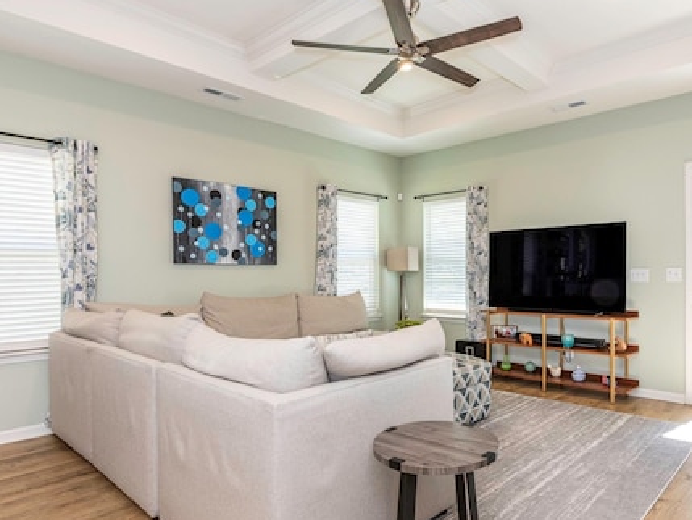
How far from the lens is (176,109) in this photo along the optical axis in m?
4.52

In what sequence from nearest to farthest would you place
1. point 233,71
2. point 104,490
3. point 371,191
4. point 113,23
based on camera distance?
point 104,490, point 113,23, point 233,71, point 371,191

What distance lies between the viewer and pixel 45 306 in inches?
147

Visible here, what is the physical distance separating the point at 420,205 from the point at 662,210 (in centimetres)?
282

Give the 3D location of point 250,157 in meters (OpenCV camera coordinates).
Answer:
(-0.97, -1.03, 5.06)

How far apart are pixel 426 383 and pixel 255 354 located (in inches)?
32.6

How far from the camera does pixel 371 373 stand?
1951 millimetres

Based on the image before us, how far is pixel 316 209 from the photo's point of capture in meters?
5.63

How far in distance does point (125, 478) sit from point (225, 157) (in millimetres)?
3197

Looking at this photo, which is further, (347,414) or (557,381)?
(557,381)

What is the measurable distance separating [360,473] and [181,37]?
3513mm

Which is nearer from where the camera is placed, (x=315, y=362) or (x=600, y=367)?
(x=315, y=362)

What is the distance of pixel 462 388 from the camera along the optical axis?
3.56 m

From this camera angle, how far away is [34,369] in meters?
3.63

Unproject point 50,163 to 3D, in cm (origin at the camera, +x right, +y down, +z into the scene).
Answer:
(-225, -72, 378)

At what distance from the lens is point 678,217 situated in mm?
4408

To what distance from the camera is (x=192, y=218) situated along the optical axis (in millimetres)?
4545

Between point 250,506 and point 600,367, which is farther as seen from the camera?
point 600,367

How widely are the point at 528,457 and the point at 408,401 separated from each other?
148 centimetres

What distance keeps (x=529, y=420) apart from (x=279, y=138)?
12.2 feet

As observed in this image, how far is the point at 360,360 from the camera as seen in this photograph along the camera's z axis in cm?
188

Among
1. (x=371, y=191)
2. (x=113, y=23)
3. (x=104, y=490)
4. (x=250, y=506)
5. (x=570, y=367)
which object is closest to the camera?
(x=250, y=506)

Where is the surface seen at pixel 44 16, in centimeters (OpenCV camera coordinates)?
(-191, -153, 321)
